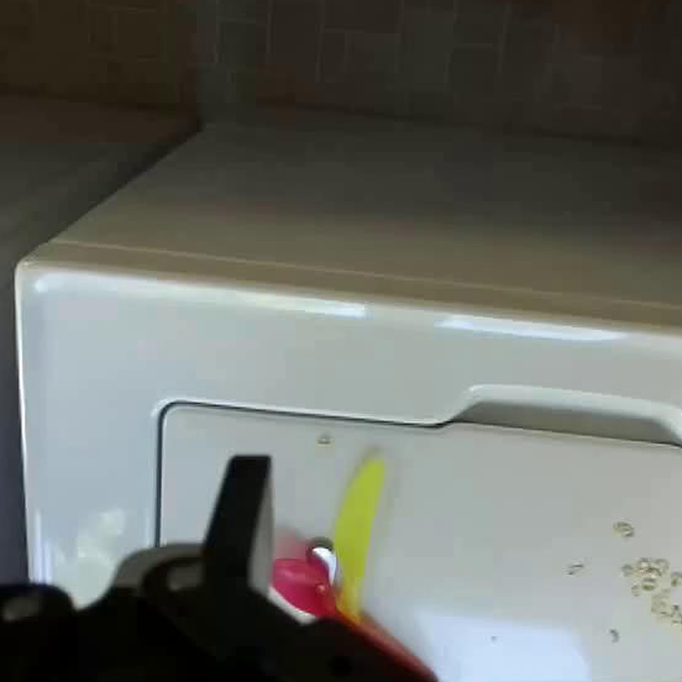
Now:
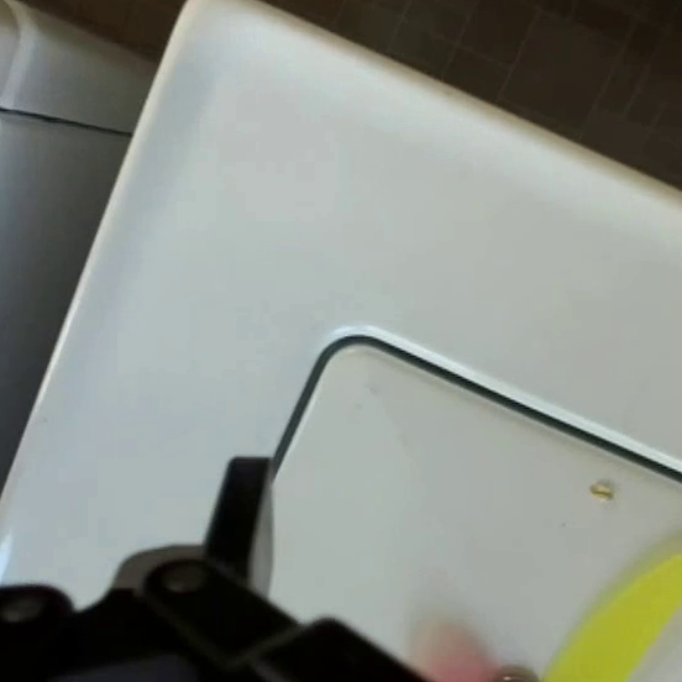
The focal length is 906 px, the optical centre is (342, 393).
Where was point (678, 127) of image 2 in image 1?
[477, 3]
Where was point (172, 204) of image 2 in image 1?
[53, 370]
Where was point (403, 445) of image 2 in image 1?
[217, 448]
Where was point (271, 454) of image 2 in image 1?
[153, 473]
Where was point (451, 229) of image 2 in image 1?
[197, 338]
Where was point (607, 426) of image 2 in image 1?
[314, 407]
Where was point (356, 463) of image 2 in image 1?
[197, 464]
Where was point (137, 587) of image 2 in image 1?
on the gripper
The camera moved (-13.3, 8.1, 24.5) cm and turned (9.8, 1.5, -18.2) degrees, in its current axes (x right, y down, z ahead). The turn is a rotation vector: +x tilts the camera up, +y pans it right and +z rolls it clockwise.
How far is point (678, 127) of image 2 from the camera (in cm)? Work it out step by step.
In image 1: (477, 3)
Lens distortion: small
Without the rotation = (477, 3) rotated by (-9.8, -1.5, 18.2) degrees = (532, 228)
Parallax in x = 532 - 678 = -146 px
Pixels from centre = 532 - 342 = 190 px
Depth = (focal length × move right - pixels from centre × move ahead) / parallax = (906 × (-13.3) - 190 × 24.5) / (-146) = (-12049.8 - 4655) / (-146) = -16704.8 / (-146) = 114.4 cm
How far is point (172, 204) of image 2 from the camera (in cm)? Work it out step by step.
In image 1: (53, 370)
Lens distortion: small
Without the rotation = (53, 370) rotated by (-9.8, -1.5, 18.2) degrees = (24, 429)
Parallax in y = 429 - 204 = 225 px
Pixels from centre = 429 - 393 = 36 px
Depth = (focal length × move down - pixels from centre × move ahead) / parallax = (906 × 8.1 - 36 × 24.5) / 225 = (7338.6 - 882) / 225 = 6456.6 / 225 = 28.7 cm
